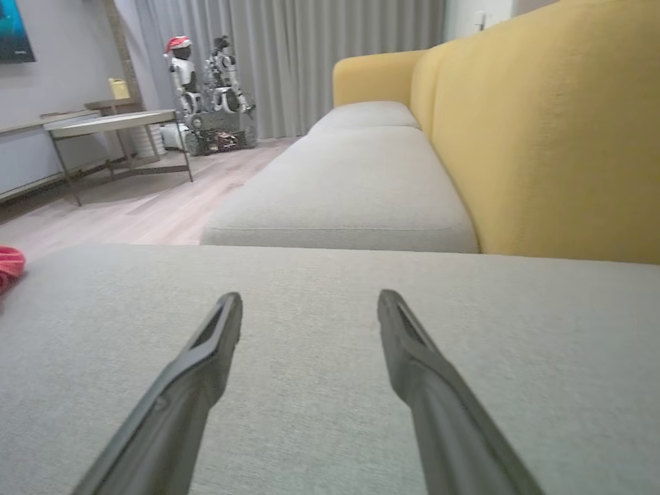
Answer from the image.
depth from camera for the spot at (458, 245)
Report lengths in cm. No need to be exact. about 63 centimetres
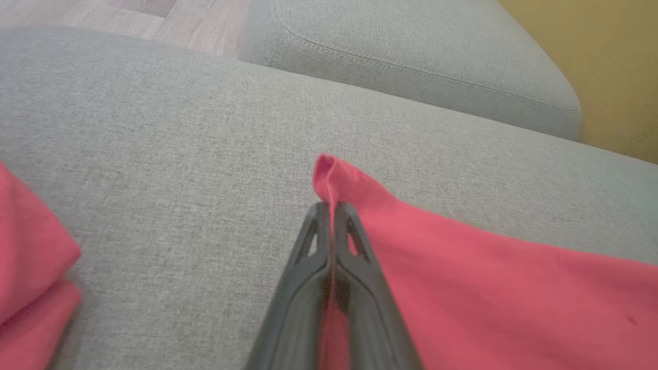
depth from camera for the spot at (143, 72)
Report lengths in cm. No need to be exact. about 23 centimetres
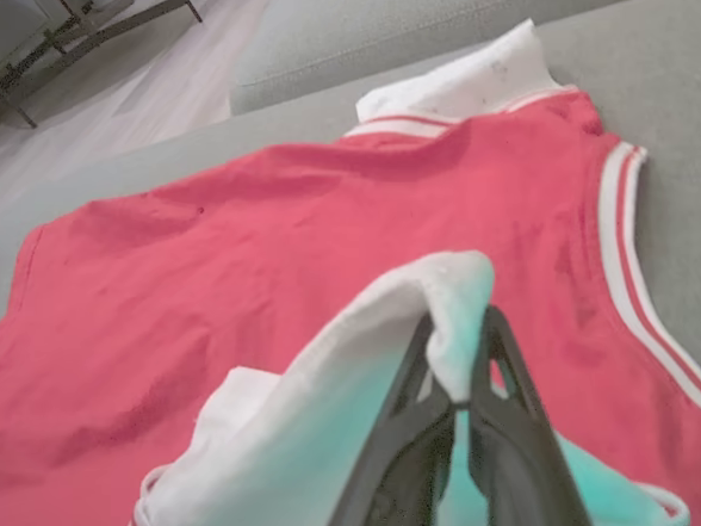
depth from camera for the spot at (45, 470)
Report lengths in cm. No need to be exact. about 30 centimetres
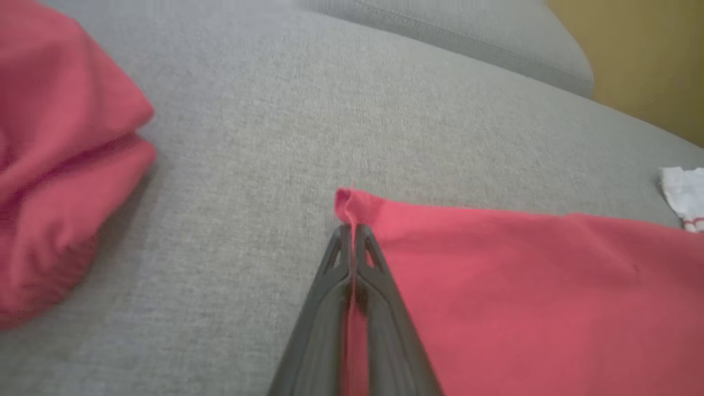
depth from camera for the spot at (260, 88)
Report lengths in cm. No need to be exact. about 15 centimetres
